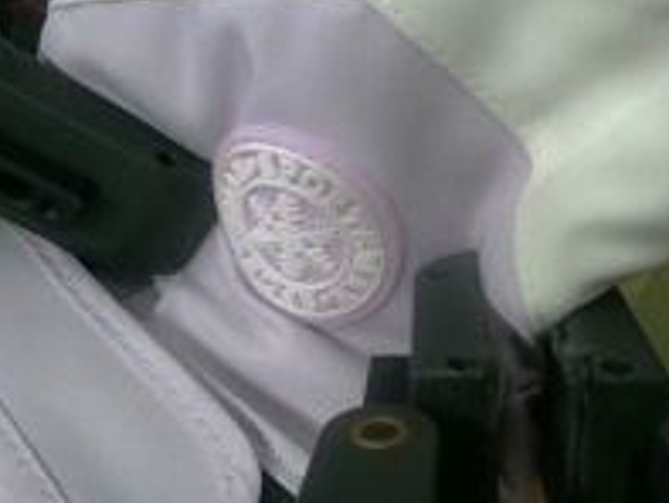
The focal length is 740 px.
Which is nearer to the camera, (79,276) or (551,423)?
(551,423)

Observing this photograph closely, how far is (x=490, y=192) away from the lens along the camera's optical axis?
0.090m

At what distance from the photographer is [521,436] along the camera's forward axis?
88 millimetres

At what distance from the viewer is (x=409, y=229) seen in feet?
0.307

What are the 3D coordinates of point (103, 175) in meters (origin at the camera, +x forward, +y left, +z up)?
(0.097, 0.028, 0.009)

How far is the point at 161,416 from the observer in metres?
0.097

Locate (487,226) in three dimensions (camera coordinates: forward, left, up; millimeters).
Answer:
(92, -19, 3)

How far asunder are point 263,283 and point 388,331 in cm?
1.8

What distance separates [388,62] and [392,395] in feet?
0.122

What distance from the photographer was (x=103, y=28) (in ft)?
0.319

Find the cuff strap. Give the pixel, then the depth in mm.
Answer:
(79,372), 102 mm

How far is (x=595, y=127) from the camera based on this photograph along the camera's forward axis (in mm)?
80

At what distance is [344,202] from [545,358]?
0.102 feet

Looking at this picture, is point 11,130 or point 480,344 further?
point 11,130

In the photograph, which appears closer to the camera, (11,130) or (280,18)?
(280,18)

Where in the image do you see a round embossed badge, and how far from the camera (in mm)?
(310, 229), 94 mm

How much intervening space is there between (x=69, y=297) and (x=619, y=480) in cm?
7.5

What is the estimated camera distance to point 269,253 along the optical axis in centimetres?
9.7

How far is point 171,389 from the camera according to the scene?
0.098 meters
